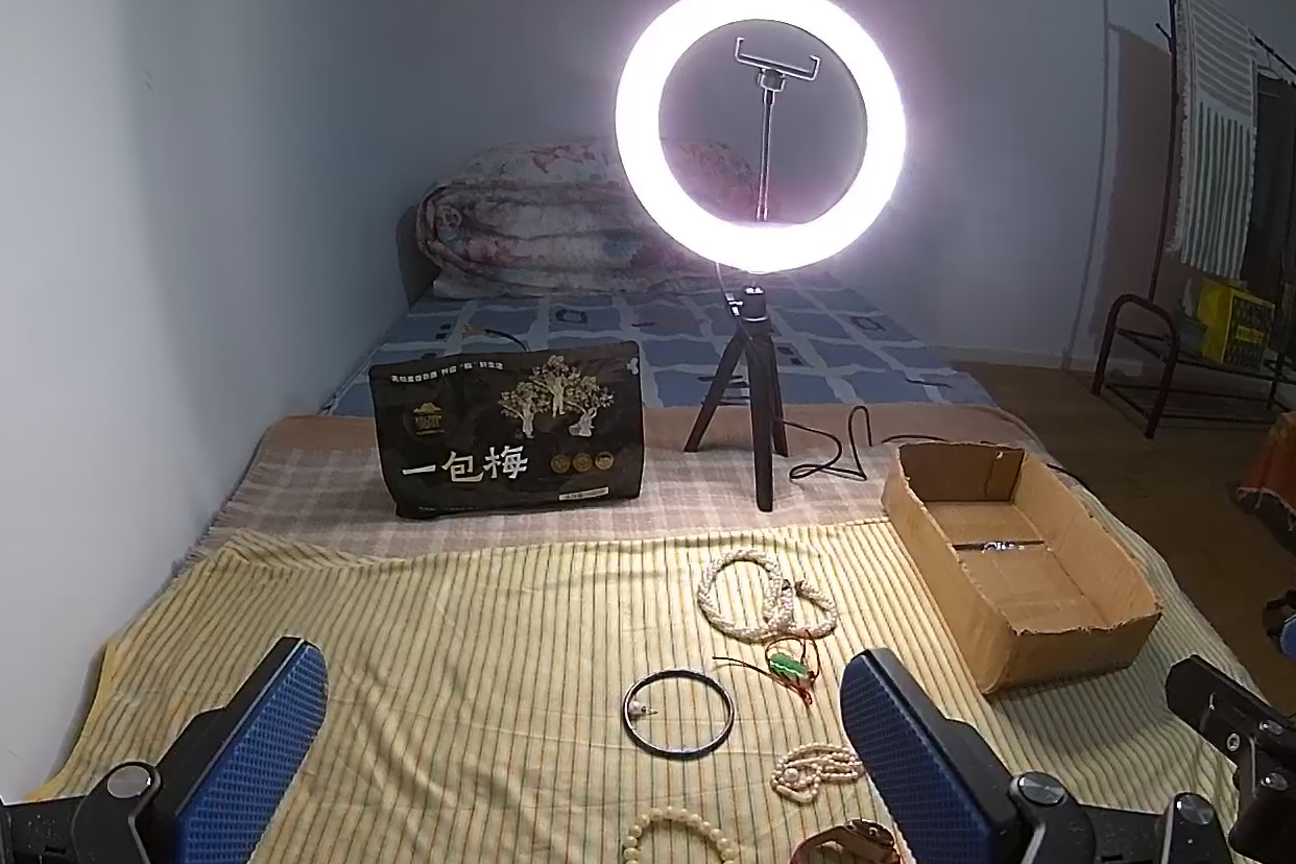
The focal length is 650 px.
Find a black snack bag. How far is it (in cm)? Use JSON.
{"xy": [502, 428], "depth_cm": 55.9}
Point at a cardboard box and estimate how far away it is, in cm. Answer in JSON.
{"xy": [1035, 589], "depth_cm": 44.0}
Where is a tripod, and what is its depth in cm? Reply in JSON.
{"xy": [751, 343], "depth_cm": 56.8}
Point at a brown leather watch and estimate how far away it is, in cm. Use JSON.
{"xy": [867, 842], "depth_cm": 27.0}
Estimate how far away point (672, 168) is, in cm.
47.1
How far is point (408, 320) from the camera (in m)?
1.209
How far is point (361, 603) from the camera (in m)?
0.468
